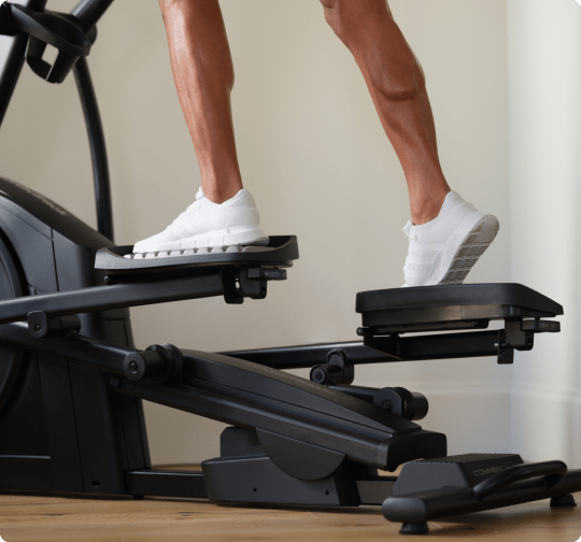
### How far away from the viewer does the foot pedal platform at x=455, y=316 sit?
Around 222.3 centimeters.

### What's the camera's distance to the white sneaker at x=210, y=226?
Depth: 224.8 centimeters.

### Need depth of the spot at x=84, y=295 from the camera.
Around 240.3 centimeters.

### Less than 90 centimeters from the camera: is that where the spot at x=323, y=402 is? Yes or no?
no

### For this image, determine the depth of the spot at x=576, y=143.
That's 287.5 centimeters.

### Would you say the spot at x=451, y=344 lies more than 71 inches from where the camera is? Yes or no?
yes

